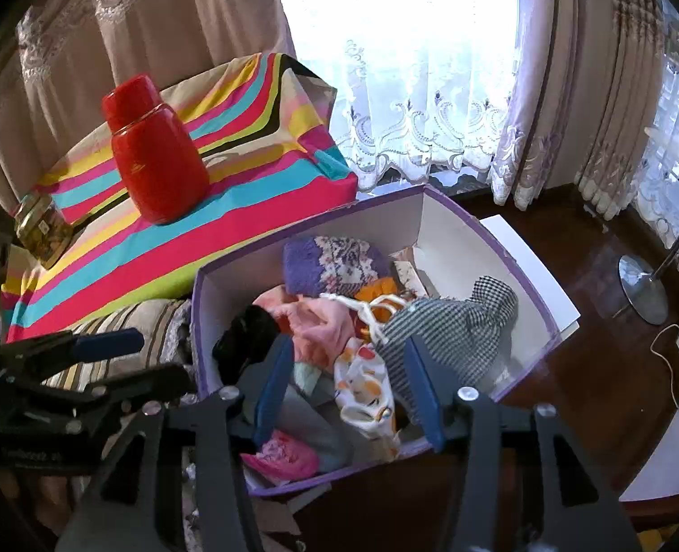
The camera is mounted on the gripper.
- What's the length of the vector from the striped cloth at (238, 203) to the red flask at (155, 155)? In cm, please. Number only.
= 14.4
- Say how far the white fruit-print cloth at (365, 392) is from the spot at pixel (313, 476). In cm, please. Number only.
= 10.7
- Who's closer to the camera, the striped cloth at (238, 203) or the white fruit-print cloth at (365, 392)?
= white fruit-print cloth
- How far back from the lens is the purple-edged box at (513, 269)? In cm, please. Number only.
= 23.9
